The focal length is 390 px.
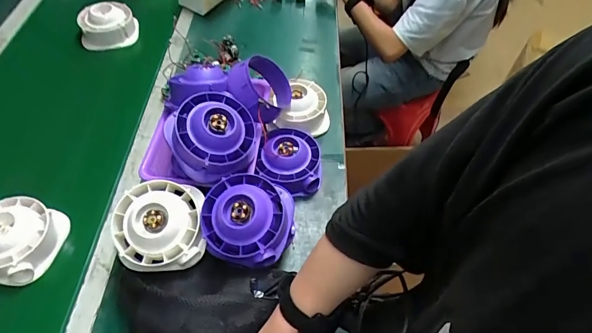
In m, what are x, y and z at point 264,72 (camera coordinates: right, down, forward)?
(-0.061, -0.182, 0.755)

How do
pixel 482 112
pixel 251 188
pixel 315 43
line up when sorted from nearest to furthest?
1. pixel 482 112
2. pixel 251 188
3. pixel 315 43

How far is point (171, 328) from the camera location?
1.731 ft

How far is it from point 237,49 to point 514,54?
1142mm

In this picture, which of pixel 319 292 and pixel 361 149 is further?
pixel 361 149

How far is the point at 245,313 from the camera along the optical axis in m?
0.54

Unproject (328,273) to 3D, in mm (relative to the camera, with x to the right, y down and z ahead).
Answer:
(35, 118, 427)

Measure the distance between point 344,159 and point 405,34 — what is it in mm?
466

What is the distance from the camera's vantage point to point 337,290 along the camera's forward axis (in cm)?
42.9

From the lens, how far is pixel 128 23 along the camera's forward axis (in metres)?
0.97

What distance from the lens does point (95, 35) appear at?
3.157 feet

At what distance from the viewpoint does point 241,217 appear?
0.57 meters

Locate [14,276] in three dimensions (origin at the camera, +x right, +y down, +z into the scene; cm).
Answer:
(-43.4, 16.9, 60.1)

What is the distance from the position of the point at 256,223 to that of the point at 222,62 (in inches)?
18.76

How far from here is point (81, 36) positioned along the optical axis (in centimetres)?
97.5

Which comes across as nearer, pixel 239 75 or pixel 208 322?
pixel 208 322

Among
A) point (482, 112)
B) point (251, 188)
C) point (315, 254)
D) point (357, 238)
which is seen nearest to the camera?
point (482, 112)

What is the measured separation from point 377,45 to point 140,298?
88.7 centimetres

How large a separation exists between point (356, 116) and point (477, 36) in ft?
1.38

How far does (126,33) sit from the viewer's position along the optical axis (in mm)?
970

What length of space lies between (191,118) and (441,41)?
766 millimetres

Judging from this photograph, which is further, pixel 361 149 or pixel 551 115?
pixel 361 149

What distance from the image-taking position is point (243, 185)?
593 mm
